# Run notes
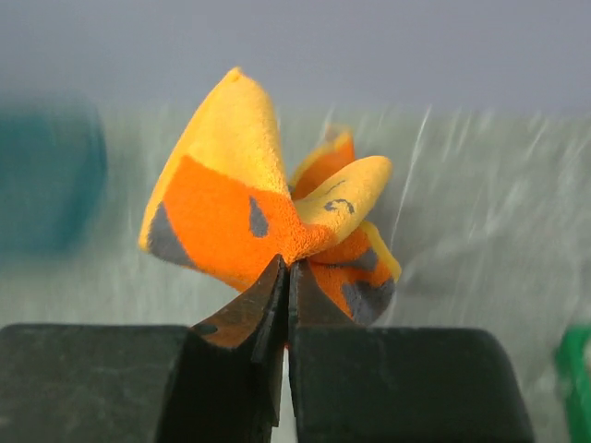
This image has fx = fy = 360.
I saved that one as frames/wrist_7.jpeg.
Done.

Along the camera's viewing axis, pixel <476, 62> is 19 inches out.
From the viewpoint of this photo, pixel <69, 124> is 21 inches away.
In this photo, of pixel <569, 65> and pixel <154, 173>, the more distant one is pixel <154, 173>.
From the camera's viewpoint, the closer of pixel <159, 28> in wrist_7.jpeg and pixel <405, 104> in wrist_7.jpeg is pixel <159, 28> in wrist_7.jpeg.
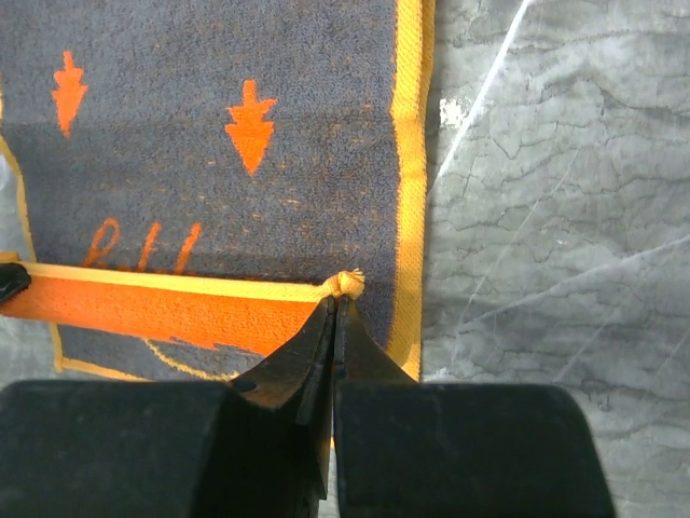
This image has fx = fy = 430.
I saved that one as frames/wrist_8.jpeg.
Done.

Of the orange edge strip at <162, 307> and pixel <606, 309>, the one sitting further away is the orange edge strip at <162, 307>.
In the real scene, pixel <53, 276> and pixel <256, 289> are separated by 5 inches, point to point.
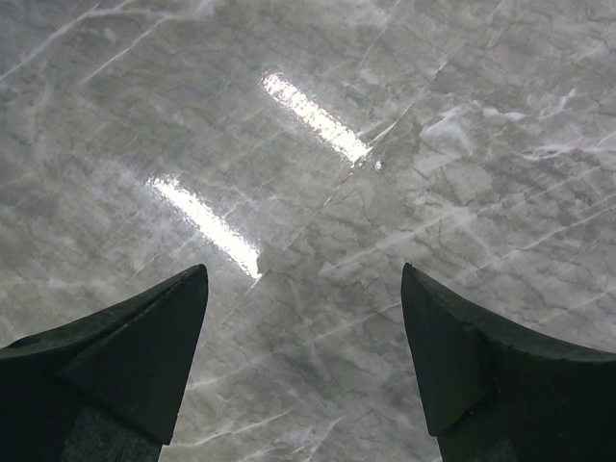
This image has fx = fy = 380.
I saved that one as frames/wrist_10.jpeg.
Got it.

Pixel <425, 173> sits 7 inches from the camera.
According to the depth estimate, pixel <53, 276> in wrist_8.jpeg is 9 inches from the camera.
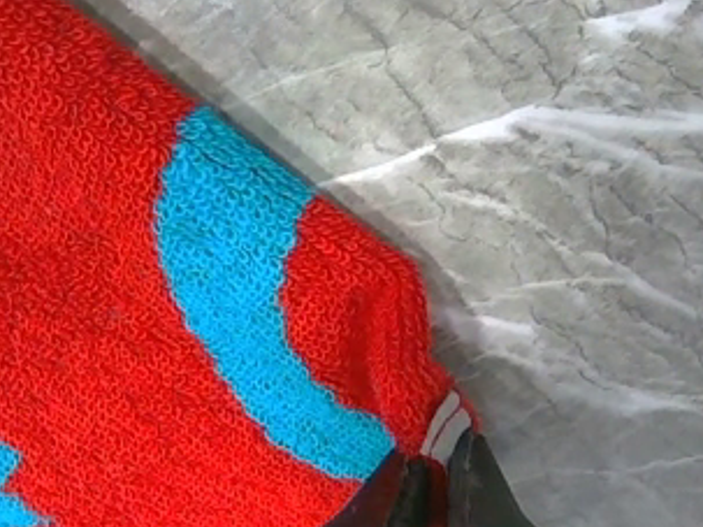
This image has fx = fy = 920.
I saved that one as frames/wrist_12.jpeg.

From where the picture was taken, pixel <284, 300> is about 5 inches away.
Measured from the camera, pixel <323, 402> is 6 inches away.
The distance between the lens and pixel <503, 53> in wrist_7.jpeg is 18 inches.
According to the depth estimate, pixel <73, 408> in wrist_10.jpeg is 3 inches from the camera.
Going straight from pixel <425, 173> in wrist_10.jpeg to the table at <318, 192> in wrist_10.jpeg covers 2 inches.
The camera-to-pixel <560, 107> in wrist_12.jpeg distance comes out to 5 inches.
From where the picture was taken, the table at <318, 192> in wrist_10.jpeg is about 7 inches away.
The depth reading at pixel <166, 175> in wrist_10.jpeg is 8 inches.
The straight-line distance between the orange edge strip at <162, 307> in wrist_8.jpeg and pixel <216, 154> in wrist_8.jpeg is 3 inches.
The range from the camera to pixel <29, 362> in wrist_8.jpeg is 12 inches.
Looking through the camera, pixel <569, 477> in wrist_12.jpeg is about 6 inches away.
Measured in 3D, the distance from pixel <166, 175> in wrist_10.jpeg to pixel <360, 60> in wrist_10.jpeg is 4 inches.
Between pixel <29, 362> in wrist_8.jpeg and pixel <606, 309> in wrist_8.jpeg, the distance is 14 inches.
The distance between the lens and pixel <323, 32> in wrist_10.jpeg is 7 inches.
